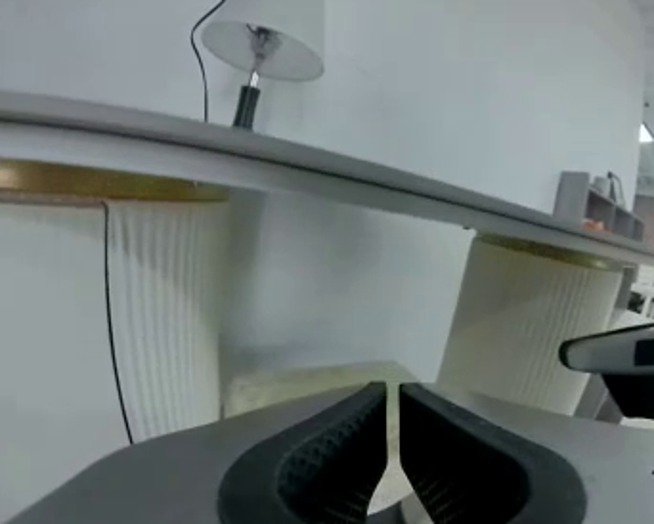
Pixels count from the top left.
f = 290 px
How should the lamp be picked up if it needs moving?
Hold it by its dark stem rather than the shade, and mind the cord.
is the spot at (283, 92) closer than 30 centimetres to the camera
no
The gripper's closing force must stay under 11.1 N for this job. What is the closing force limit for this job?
11.1 N
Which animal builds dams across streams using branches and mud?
The beaver
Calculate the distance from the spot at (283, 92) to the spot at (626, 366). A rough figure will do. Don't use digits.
seventy-four centimetres
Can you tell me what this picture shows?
A black two-fingered gripper is in front of a pale console-style table with ribbed white supports and gold trim, with a white-shaded lamp standing on top against a plain wall.
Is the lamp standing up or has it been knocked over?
The lamp is standing upright.
